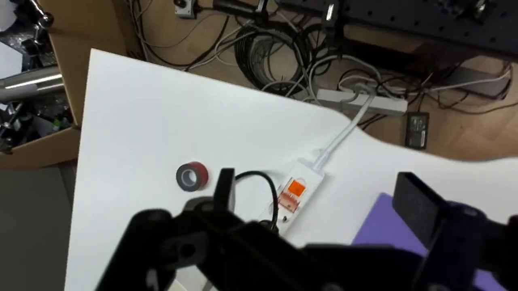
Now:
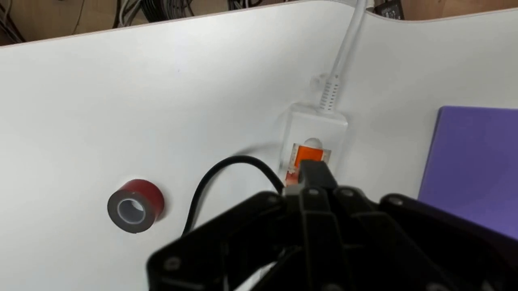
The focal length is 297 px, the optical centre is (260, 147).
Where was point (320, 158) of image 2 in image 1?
[302, 191]
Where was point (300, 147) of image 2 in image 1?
[294, 180]
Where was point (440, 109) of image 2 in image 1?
[380, 193]
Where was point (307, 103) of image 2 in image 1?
[308, 160]
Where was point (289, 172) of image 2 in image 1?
[283, 191]
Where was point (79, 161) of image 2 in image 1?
[172, 139]
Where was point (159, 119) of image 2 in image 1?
[226, 135]
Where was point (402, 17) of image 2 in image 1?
[426, 127]
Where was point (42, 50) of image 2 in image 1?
[184, 77]
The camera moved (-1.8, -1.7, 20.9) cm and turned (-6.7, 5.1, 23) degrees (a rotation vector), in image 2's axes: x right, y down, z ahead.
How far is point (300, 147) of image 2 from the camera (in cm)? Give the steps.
Match in image 1: (294, 180)
Lens distortion: small
With the camera's turn undone = (294, 180) rotated by (6.7, -5.1, -23) degrees = (271, 135)
Shift in x = 271 - 300 = -29 px
Pixels from centre = 271 - 260 = 11 px
Depth = (focal length · move right - pixels from centre · move ahead) / shift = (297 · (-1.8) - 11 · 20.9) / (-29) = (-534.6 - 229.9) / (-29) = -764.5 / (-29) = 26.4 cm
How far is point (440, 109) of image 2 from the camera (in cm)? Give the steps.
Match in image 1: (380, 193)
Lens distortion: small
With the camera's turn undone = (380, 193) rotated by (6.7, -5.1, -23) degrees = (352, 114)
Shift in x = 352 - 440 = -88 px
Pixels from centre = 352 - 260 = 92 px
Depth = (focal length · move right - pixels from centre · move ahead) / shift = (297 · (-1.8) - 92 · 20.9) / (-88) = (-534.6 - 1922.8) / (-88) = -2457.4 / (-88) = 27.9 cm
